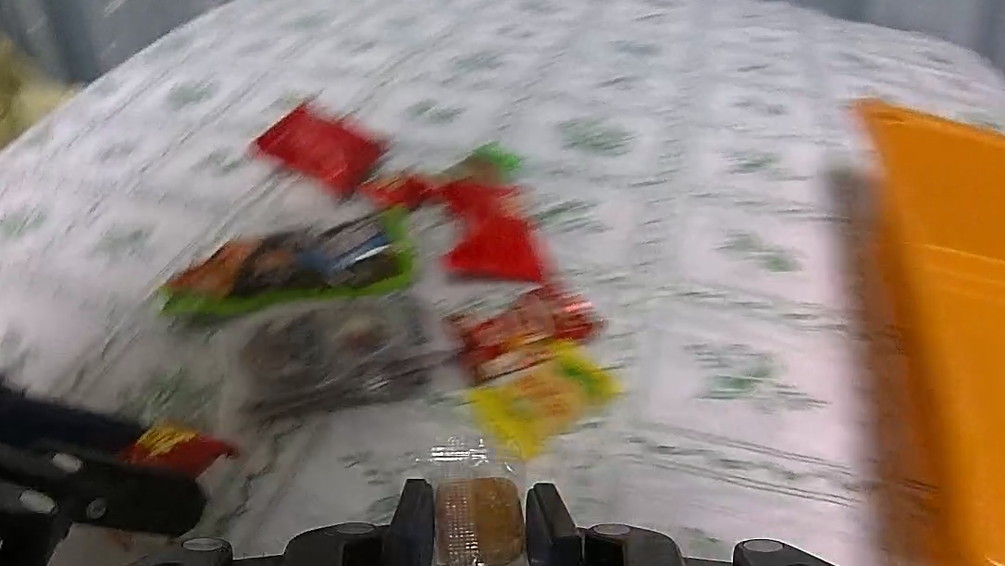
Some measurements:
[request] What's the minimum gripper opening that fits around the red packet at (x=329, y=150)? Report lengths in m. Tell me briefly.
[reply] Maybe 0.034 m.
